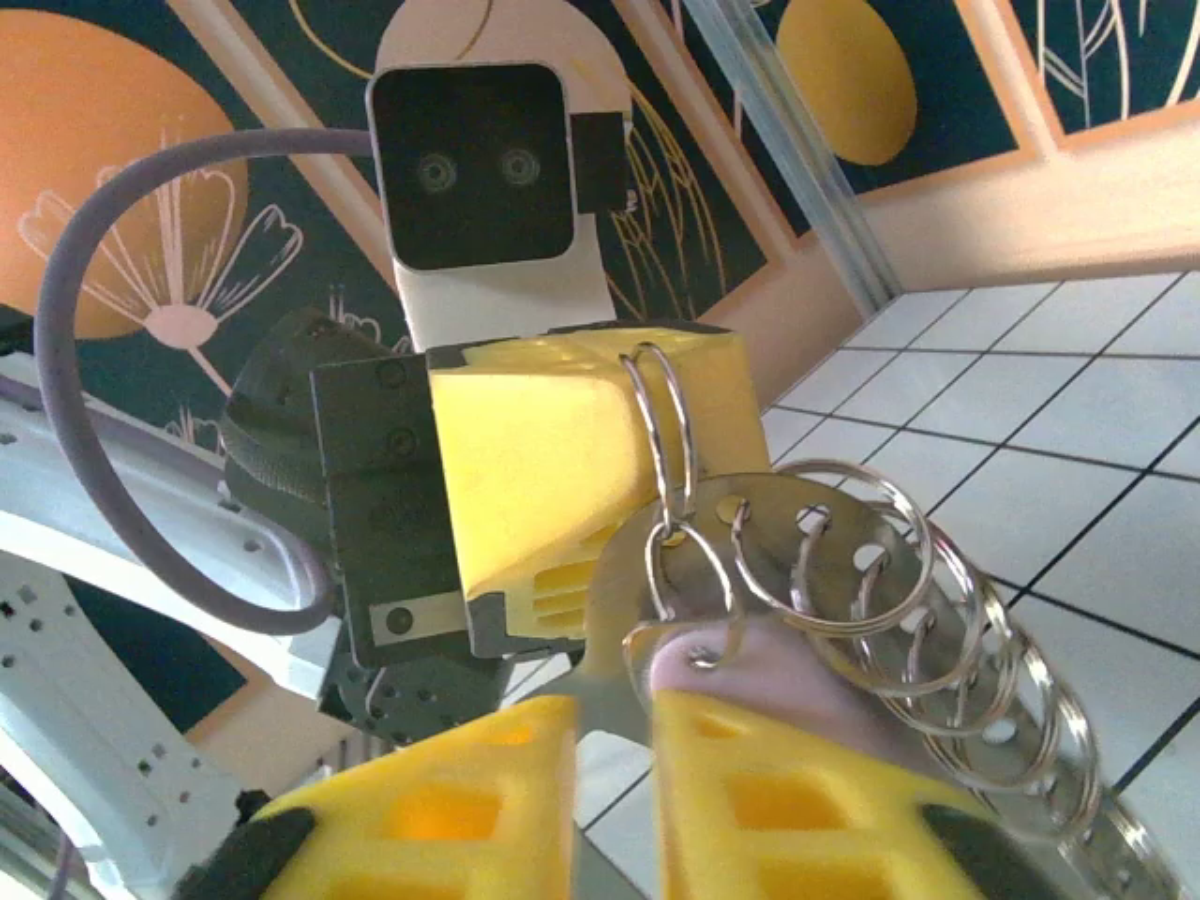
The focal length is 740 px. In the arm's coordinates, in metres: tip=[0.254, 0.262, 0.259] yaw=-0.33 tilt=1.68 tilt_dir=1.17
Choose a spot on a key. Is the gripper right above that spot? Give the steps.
Key: pixel (741, 660)
Spot straight below the gripper: (615, 731)
Offset right in the picture ≈ 0.019 m
Offset up in the picture ≈ -0.003 m
Picture right, in the arm's axes = (cos(yaw), sin(yaw)) = (cos(-0.33), sin(-0.33)) = (0.946, -0.324)
Picture up, in the arm's axes = (-sin(yaw), cos(yaw)) = (0.324, 0.946)
Move = offset right * picture right + offset up * picture up = 0.019 * (0.946, -0.324) + (-0.003) * (0.324, 0.946) = (0.017, -0.009) m
New position = tip + move = (0.254, 0.262) + (0.017, -0.009) = (0.271, 0.253) m
Length of the move = sqrt(0.017^2 + (-0.009)^2) = 0.019 m
Lined up (within 0.02 m)? 0.019 < 0.02, so yes
